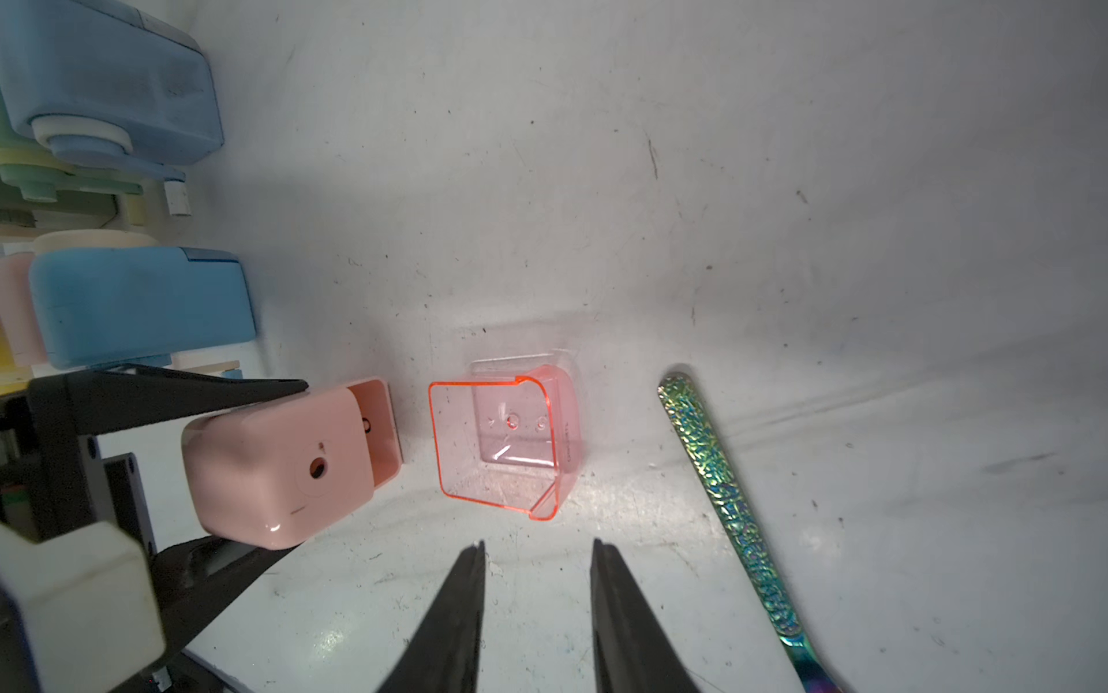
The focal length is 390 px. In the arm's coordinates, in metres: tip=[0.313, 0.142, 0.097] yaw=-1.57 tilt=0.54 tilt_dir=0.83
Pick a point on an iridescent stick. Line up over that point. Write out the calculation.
Iridescent stick: pixel (678, 395)
Going straight down, the gripper lands at: (618, 447)
Error right in the picture ≈ 0.025 m
Error up in the picture ≈ 0.026 m
Picture right, in the arm's axes = (cos(yaw), sin(yaw)) = (cos(-1.57), sin(-1.57)) = (0.001, -1.000)
Picture up, in the arm's axes = (-sin(yaw), cos(yaw)) = (1.000, 0.001)
Move = error right × picture right + error up × picture up = 0.025 × (0.001, -1.000) + 0.026 × (1.000, 0.001) = (0.026, -0.025) m
New position = tip + move = (0.313, 0.142) + (0.026, -0.025) = (0.339, 0.117) m
Length of the move = √(0.026² + (-0.025)²) = 0.036 m
Lined up already (within 0.02 m)? 0.036 ≥ 0.02, so no
